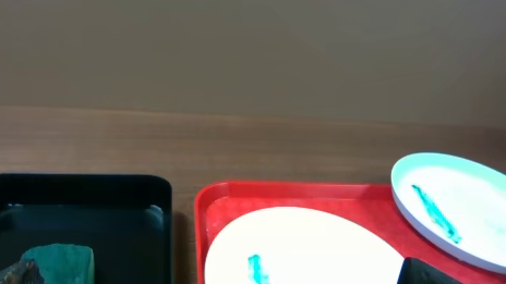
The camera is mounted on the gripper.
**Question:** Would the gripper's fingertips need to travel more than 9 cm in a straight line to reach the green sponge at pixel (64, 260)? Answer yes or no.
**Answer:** Yes.

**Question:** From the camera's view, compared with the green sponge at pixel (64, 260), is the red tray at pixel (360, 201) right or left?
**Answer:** right

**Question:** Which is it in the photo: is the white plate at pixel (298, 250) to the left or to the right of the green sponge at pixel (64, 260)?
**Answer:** right

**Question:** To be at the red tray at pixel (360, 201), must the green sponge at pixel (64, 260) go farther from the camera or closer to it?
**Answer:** farther

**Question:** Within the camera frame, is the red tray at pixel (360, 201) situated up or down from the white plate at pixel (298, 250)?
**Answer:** up

